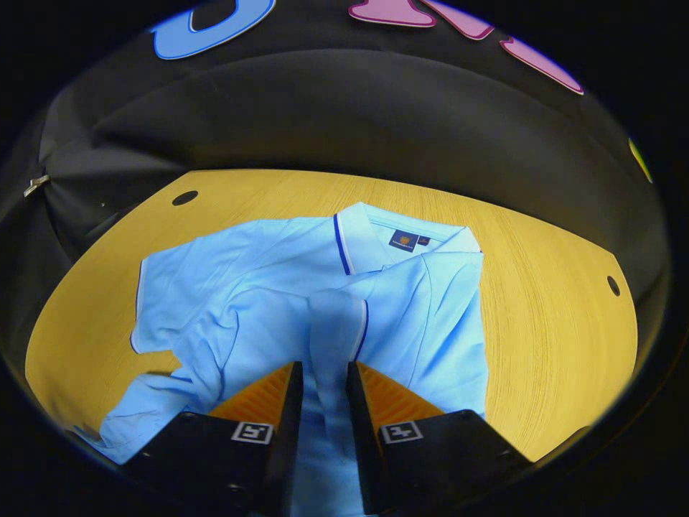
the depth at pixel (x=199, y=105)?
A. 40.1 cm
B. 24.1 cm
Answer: B.
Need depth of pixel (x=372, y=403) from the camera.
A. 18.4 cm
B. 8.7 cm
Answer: B.
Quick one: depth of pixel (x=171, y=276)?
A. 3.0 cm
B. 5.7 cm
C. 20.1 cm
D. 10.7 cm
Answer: C.
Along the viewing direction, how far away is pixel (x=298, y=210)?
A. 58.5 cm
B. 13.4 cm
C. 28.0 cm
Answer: C.
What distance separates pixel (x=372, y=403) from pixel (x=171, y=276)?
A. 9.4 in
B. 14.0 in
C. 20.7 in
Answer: A.
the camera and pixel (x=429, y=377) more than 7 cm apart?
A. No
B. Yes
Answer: B.
